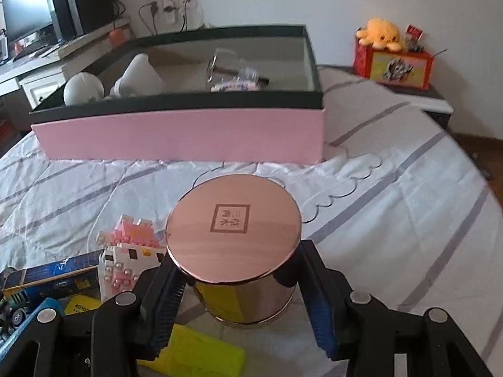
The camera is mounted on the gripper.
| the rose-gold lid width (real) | 4.8 centimeters |
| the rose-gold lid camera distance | 9.5 centimeters |
